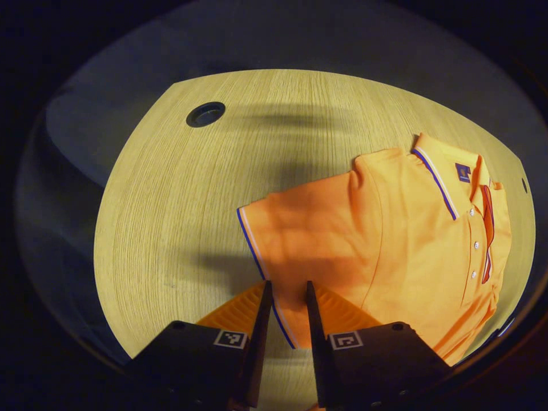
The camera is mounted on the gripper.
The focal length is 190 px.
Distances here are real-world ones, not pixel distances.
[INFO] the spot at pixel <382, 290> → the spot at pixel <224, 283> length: 14 cm
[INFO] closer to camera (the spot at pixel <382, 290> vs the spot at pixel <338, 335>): the spot at pixel <338, 335>
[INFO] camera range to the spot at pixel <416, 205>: 14 cm
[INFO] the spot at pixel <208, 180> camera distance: 17 cm
